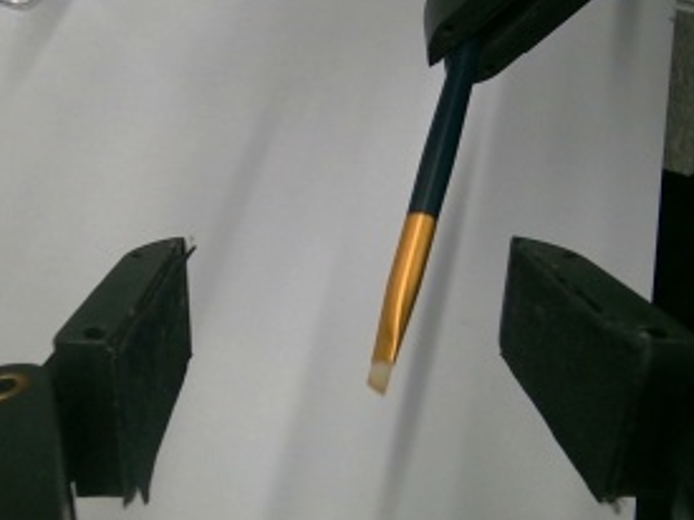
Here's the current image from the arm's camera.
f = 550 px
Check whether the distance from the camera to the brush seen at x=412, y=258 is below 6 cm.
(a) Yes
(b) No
(b) No

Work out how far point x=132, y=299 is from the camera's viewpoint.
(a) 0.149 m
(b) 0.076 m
(b) 0.076 m

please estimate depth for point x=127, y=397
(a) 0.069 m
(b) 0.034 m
(a) 0.069 m

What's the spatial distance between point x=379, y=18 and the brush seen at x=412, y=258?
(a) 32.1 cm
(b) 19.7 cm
(b) 19.7 cm

